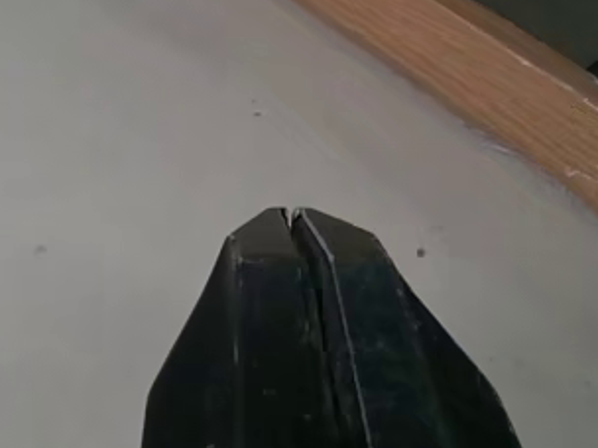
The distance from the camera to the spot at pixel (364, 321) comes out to 0.069 m.
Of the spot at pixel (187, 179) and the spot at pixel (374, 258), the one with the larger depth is the spot at pixel (187, 179).
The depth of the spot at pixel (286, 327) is 0.069 m.
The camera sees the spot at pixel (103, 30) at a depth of 0.191 m.
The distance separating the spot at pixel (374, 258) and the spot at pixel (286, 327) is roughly 0.013 m.
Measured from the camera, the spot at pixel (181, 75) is 0.187 m away.
